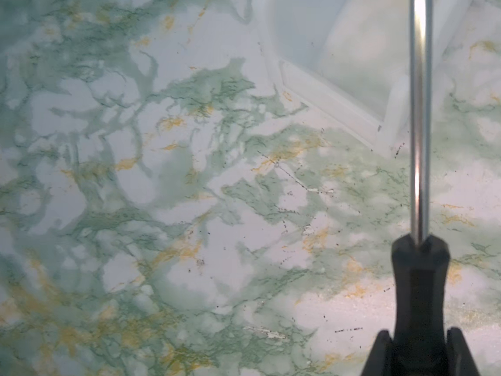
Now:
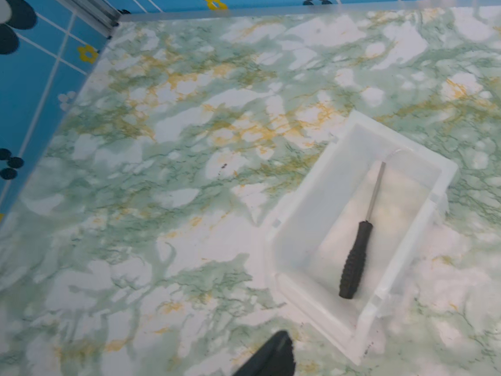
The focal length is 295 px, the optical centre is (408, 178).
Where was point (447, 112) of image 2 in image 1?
out of view
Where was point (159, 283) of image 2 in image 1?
[150, 98]
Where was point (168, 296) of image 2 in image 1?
[165, 112]
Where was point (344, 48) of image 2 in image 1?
out of view
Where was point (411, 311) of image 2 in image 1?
[445, 108]
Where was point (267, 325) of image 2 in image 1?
[283, 134]
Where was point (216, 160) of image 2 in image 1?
out of view
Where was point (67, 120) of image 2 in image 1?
out of view
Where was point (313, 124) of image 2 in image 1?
out of view
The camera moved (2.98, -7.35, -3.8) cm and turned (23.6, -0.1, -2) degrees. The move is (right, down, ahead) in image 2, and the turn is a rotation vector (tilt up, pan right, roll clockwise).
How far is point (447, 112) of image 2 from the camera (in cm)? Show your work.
Same point in image 1: out of view, so can't triangulate
Estimated depth ~ 36.7 cm
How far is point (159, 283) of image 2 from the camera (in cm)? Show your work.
Same point in image 1: (150, 98)
Lens distortion: small, but non-square pixels can throw off triangulation
Estimated depth ~ 34.5 cm
